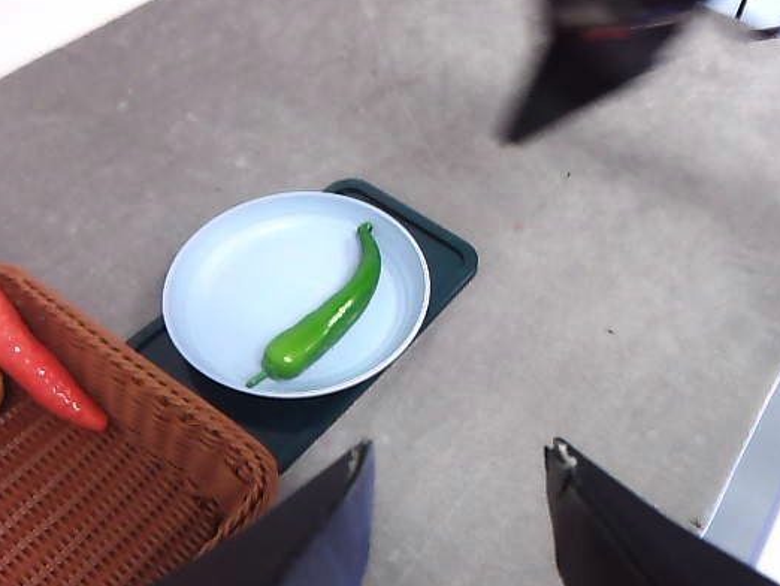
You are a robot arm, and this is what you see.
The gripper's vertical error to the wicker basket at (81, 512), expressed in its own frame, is 18.9 cm down.
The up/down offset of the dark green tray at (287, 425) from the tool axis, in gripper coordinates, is 16.4 cm down.
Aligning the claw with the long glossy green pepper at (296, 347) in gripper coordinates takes 12.2 cm left and 11.8 cm down.
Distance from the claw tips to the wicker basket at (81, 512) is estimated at 39.4 cm.
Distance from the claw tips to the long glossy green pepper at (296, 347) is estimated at 38.6 cm.
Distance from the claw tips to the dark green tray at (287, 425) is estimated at 37.5 cm.
